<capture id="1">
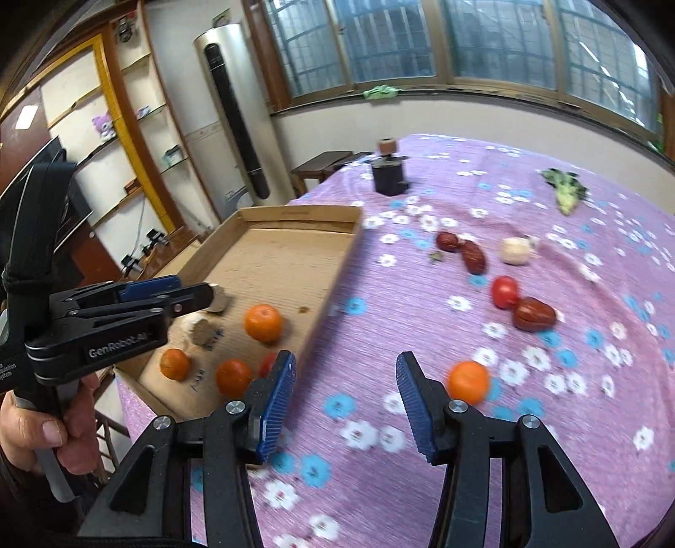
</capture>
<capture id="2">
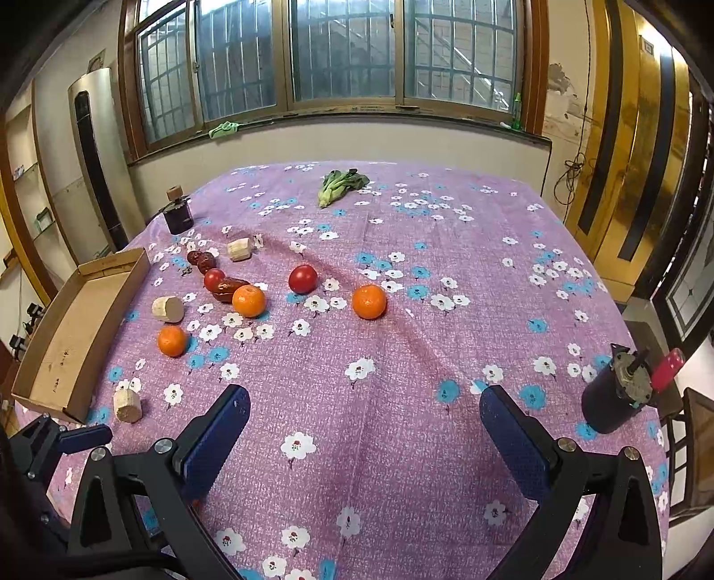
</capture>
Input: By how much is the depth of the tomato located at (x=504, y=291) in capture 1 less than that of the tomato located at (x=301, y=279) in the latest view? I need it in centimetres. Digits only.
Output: 8.7
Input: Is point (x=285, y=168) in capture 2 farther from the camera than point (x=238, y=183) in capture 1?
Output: No.
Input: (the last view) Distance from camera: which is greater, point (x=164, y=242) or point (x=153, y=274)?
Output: point (x=164, y=242)
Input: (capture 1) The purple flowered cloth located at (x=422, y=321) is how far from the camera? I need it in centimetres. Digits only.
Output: 22.6
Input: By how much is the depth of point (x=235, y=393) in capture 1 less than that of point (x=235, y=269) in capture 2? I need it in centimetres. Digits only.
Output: 15.8
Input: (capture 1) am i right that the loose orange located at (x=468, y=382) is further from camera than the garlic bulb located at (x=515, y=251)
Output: No.
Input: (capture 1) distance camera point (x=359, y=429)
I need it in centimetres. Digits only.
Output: 17.0
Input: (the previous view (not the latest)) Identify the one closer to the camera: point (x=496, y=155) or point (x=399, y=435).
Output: point (x=399, y=435)
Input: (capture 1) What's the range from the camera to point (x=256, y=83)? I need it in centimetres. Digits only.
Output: 136.8
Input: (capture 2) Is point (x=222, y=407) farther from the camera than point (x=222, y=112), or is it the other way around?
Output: point (x=222, y=112)
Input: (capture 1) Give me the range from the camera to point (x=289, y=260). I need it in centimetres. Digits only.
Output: 31.9
